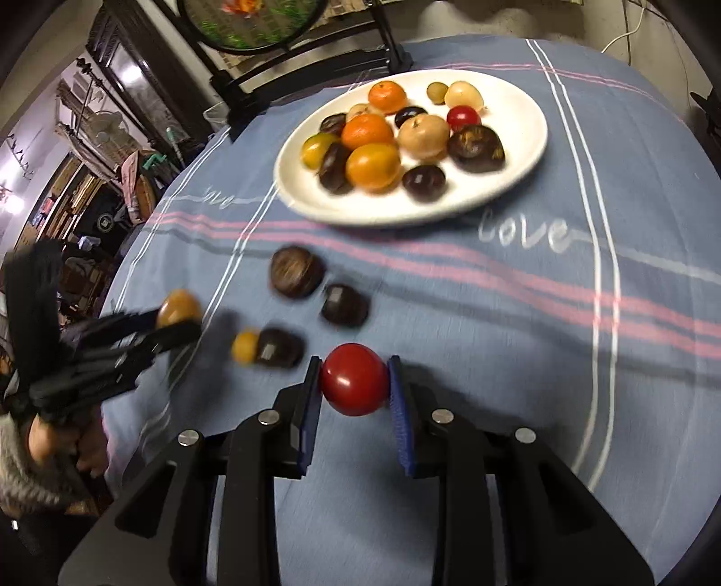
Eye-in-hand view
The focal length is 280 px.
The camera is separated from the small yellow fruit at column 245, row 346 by 17.9 centimetres.
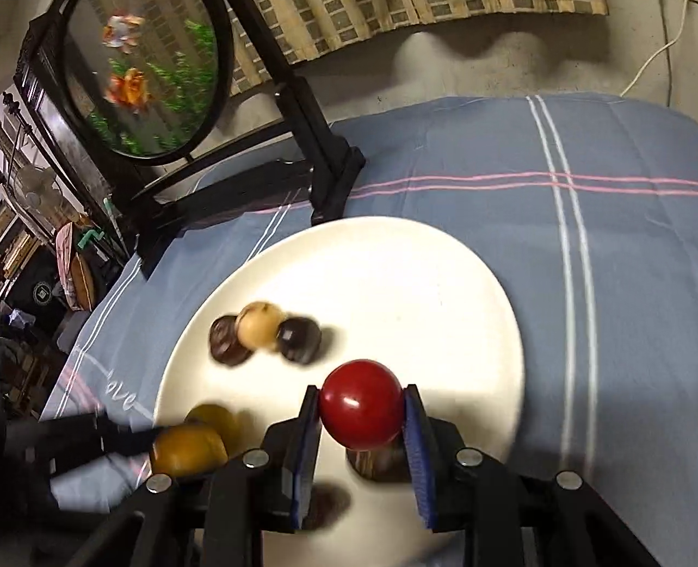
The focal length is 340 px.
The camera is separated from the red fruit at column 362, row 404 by 10.2 centimetres.
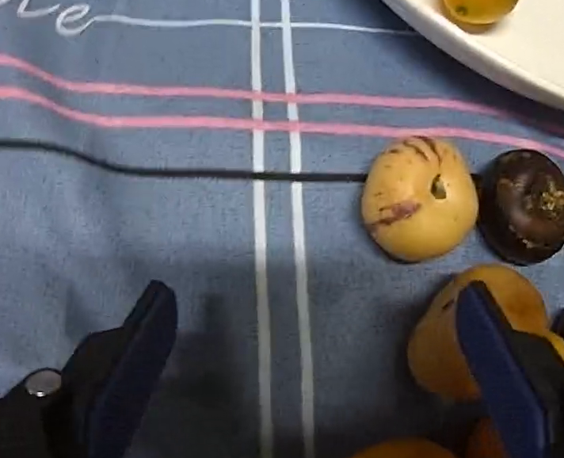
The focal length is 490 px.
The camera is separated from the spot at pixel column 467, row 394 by 13.3 centimetres.
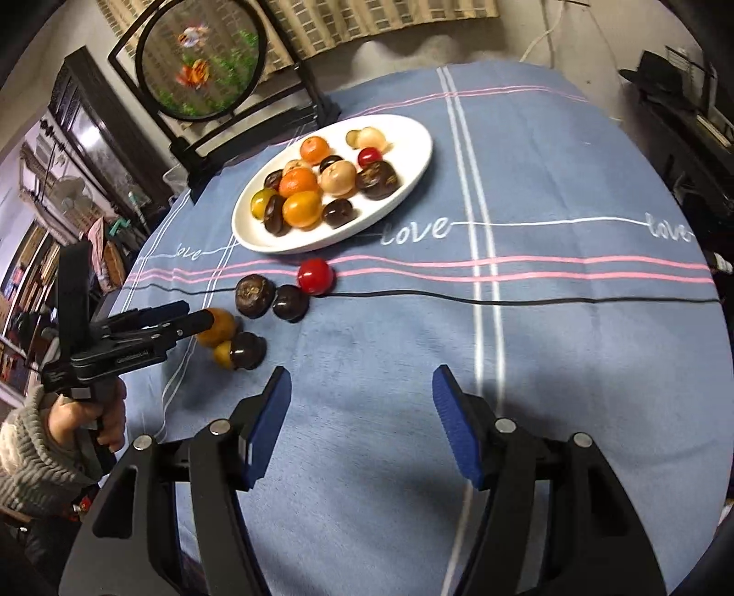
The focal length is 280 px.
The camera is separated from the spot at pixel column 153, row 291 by 38.0 centimetres.
